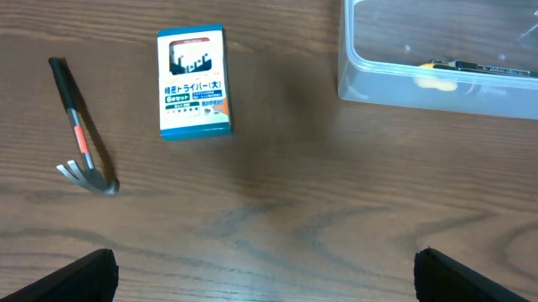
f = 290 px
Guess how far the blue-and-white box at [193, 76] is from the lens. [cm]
Roughly 32.6 cm.
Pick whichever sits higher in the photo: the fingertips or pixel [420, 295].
The fingertips are higher in the photo.
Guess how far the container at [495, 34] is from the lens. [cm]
Roughly 36.6 cm.
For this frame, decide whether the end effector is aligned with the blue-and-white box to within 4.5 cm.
No
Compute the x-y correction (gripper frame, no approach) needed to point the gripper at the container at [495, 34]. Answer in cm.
The gripper should go 28.2 cm right and 5.6 cm up.
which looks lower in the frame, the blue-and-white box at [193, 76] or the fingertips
The fingertips are lower in the frame.
